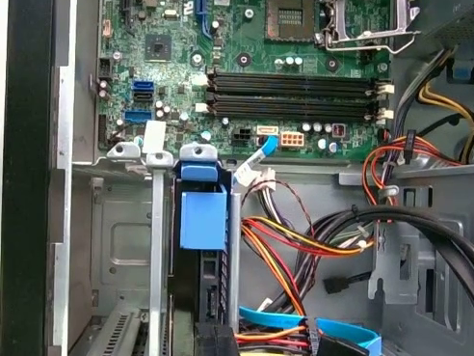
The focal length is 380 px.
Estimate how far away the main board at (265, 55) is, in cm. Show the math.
Physical size ≈ 24.6 cm
Edge pixels: (99, 50), (388, 59)
Apparent size = √((388 − 99)² + (59 − 50)²) = 289 px
Distance from the camera = focal length × physical size / apparent size = 380 × 24.6 / 289 = 32.3 cm
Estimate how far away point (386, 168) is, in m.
0.310
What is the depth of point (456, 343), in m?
0.241
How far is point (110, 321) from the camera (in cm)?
29.6
